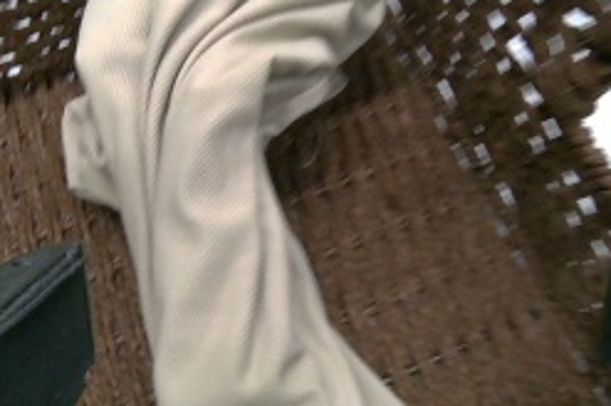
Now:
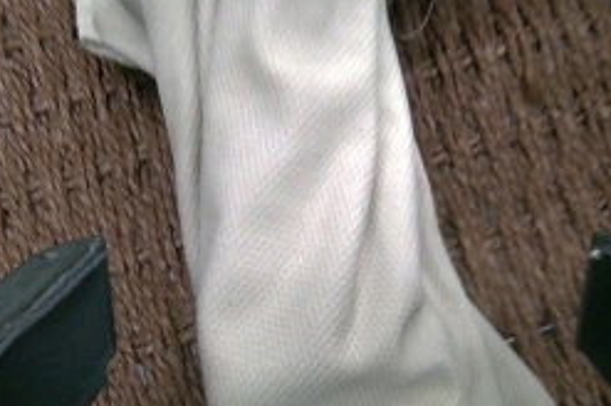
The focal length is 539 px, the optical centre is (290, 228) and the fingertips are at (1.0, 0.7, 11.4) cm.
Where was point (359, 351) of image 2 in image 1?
[254, 384]
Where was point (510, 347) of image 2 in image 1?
[384, 383]
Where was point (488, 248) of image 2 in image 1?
[368, 314]
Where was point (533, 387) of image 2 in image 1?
out of view
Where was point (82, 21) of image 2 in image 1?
[71, 175]
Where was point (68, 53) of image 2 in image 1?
[60, 193]
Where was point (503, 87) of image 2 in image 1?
[372, 198]
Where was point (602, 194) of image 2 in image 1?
[445, 269]
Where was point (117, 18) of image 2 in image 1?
[95, 176]
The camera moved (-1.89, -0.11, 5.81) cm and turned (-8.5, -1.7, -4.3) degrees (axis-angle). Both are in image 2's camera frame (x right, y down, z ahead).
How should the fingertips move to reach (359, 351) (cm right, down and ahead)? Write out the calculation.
Same point in image 1: (254, 384)
Lens distortion: small
Without the rotation = (254, 384) rotated by (8.5, 1.7, 4.3) degrees = (263, 298)
Shift in x = 263 - 359 = -96 px
Pixels from centre = 263 - 290 = -27 px
Depth = (focal length * move right - pixels from centre * move ahead) / shift = (539 * (-1.89) - (-27) * 5.81) / (-96) = (-1018.71 - (-156.87)) / (-96) = -861.84 / (-96) = 9.0 cm
Right of the camera = (x - centre x) * depth / focal length = (359 - 290) * 9.0 / 539 = 1.2 cm
Down from the camera = (y - centre y) * depth / focal length = (351 - 228) * 9.0 / 539 = 2.1 cm
Offset = (right, down, depth) - fingertips = (1.2, 2.1, 9.0) - (1.0, 0.7, 11.4) = (0.2, 1.4, -2.4) cm
Between the fingers? maybe
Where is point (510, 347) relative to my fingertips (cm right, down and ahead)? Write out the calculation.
Same point in image 1: (384, 383)
Lens distortion: small
Without the rotation = (384, 383) rotated by (8.5, 1.7, 4.3) degrees = (389, 307)
Shift in x = 389 - 510 = -121 px
Pixels from centre = 389 - 290 = 99 px
Depth = (focal length * move right - pixels from centre * move ahead) / shift = (539 * (-1.89) - 99 * 5.81) / (-121) = (-1018.71 - 575.19) / (-121) = -1593.9 / (-121) = 13.2 cm
Right of the camera = (x - centre x) * depth / focal length = (510 - 290) * 13.2 / 539 = 5.4 cm
Down from the camera = (y - centre y) * depth / focal length = (347 - 228) * 13.2 / 539 = 2.9 cm
Offset = (right, down, depth) - fingertips = (5.4, 2.9, 13.2) - (1.0, 0.7, 11.4) = (4.4, 2.2, 1.8) cm
Between the fingers? no
